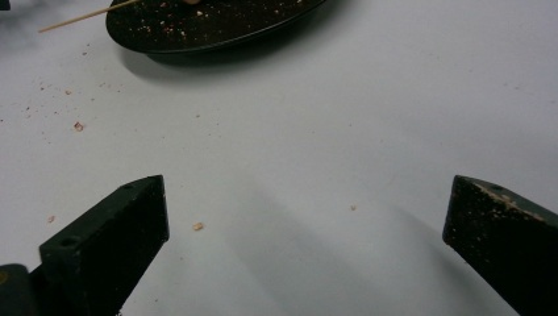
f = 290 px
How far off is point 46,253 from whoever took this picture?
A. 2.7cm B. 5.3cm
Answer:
B. 5.3cm
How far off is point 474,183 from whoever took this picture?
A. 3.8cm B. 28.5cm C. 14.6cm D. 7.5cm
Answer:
D. 7.5cm
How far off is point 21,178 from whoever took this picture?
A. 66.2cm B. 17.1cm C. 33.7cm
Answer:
B. 17.1cm
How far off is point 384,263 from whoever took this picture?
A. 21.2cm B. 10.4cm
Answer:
B. 10.4cm
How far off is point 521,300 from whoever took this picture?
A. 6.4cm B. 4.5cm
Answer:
A. 6.4cm
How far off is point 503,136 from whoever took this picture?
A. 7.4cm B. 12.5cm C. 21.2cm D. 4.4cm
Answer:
B. 12.5cm
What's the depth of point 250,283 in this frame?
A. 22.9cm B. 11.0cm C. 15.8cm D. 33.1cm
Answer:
B. 11.0cm
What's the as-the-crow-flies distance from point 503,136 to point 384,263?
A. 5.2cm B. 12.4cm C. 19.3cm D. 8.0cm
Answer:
D. 8.0cm
